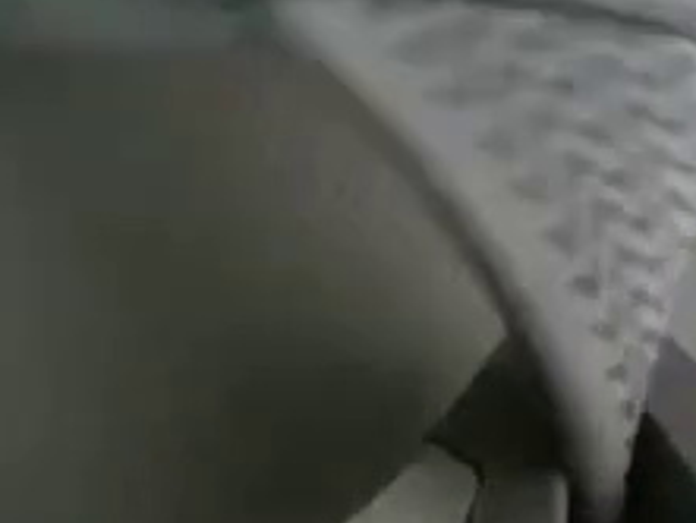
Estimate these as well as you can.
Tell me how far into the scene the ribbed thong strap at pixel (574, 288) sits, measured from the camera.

82 mm

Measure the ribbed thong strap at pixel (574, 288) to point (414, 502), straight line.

26 mm

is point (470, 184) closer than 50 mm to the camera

nope

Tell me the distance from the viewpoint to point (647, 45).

84 mm

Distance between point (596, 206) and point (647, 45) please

15 mm

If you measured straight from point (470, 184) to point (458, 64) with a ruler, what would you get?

10 mm

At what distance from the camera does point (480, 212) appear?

81 mm

